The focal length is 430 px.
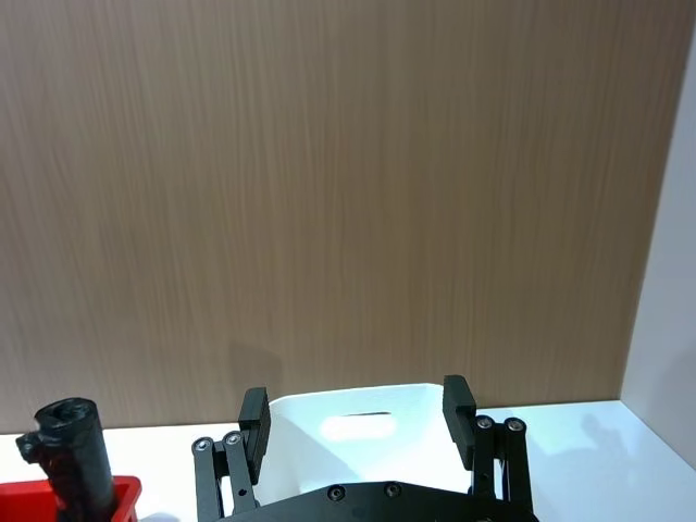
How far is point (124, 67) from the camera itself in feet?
1.409

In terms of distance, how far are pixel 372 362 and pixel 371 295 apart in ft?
0.311

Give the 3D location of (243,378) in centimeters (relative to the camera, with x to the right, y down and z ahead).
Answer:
(-13.3, 15.2, 55.3)

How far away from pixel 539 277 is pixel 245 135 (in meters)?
0.379

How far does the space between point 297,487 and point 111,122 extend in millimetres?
431

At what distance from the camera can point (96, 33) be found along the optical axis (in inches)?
16.48

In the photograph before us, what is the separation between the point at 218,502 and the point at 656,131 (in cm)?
54.9

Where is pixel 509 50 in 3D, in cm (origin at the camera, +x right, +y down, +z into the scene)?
(16.6, -21.4, 43.0)

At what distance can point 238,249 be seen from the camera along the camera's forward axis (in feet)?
1.624

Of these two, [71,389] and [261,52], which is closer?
[261,52]

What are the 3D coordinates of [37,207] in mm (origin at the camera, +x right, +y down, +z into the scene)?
(-345, -61, 474)

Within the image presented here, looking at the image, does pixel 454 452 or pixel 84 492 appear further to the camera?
pixel 454 452

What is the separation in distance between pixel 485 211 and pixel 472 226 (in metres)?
0.022

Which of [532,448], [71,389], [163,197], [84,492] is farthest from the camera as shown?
[71,389]

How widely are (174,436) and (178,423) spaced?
25mm

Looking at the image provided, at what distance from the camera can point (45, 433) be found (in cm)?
32.1

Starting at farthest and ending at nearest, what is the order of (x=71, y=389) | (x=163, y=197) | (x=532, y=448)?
1. (x=71, y=389)
2. (x=532, y=448)
3. (x=163, y=197)

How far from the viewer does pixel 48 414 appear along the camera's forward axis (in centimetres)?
33.5

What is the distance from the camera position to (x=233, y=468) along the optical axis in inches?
4.93

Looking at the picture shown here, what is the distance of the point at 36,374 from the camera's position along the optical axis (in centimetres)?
54.1

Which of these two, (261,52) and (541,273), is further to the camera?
(541,273)

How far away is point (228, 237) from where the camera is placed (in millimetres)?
490

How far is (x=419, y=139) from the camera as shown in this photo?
1.505 feet
